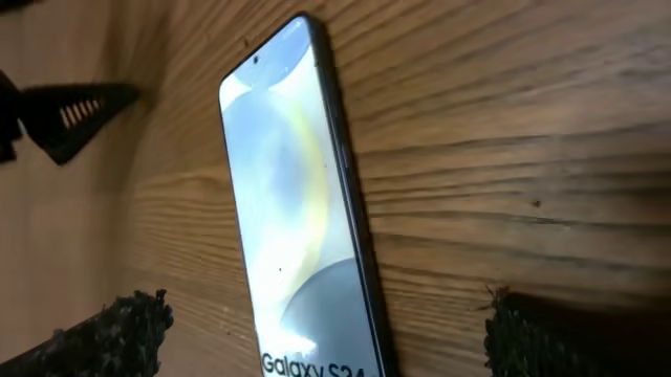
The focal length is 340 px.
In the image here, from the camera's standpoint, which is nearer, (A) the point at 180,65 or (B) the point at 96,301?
(A) the point at 180,65

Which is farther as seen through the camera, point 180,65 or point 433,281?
point 180,65

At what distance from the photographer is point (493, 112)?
0.099m

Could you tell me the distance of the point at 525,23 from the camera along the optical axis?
0.304 feet

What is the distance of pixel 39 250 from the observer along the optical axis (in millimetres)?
623

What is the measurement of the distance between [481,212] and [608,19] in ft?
0.186

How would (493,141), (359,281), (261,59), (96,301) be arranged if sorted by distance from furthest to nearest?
(96,301) → (261,59) → (359,281) → (493,141)

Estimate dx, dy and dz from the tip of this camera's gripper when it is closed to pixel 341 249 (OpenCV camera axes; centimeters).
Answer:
(0.3, -1.2, 3.2)

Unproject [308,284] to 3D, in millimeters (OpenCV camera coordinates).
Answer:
(-10, 40, 139)

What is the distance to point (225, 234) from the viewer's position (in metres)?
0.195

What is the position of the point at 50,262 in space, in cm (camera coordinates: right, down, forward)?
(-46.1, 12.3, 55.1)

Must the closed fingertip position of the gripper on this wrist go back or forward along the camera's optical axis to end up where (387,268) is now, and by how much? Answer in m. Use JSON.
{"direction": "forward", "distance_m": 0.030}

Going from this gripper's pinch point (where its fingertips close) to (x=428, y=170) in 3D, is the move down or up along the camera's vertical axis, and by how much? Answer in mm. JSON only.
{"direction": "up", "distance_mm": 40}

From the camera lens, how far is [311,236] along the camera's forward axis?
13.7cm

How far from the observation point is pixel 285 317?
0.150 metres

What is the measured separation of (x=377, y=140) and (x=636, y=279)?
82 mm

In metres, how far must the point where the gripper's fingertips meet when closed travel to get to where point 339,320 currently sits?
0.038

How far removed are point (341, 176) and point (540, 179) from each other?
0.210ft

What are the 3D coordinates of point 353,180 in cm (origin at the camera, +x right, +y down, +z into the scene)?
(0.8, -0.2, 12.8)

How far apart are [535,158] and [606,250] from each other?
28 mm

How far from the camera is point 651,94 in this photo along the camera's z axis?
7.7cm

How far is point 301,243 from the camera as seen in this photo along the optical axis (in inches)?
5.57

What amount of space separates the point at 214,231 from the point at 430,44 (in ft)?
0.515

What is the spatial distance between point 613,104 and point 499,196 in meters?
0.034

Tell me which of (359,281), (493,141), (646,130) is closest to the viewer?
(646,130)

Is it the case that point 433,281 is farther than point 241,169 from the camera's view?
No

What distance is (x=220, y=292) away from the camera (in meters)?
0.201
